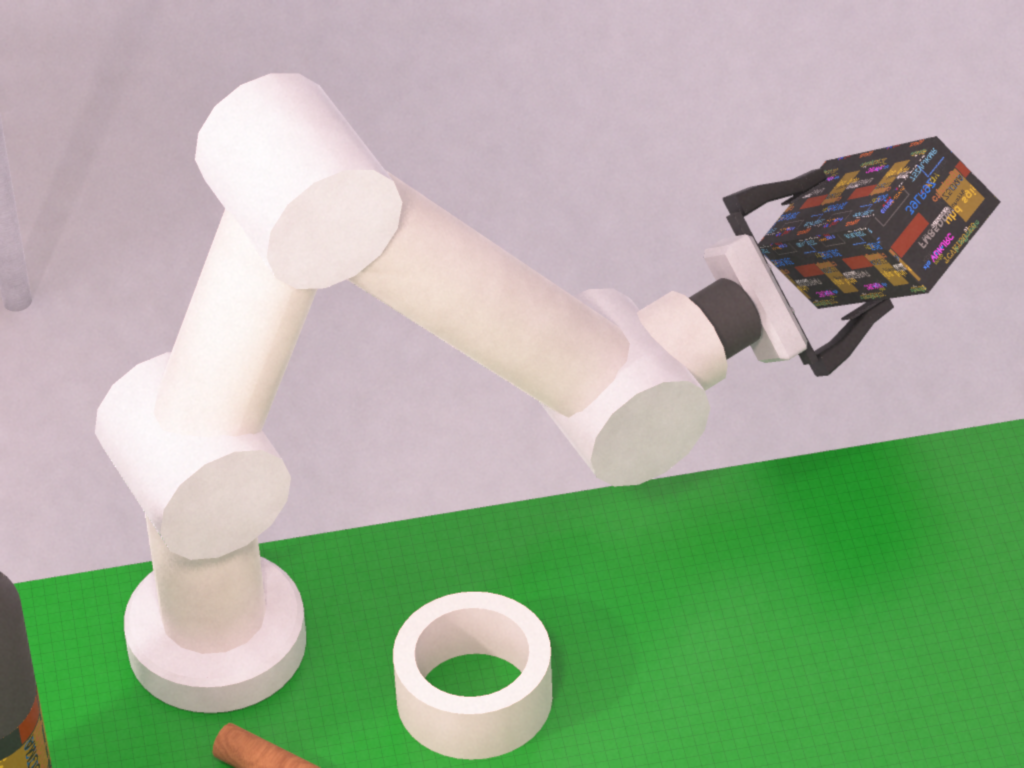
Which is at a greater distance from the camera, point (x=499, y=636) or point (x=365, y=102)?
point (x=365, y=102)
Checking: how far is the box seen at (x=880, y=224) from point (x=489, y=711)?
0.42 m
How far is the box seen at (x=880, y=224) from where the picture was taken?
2.64 m
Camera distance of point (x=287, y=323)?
2.44 m
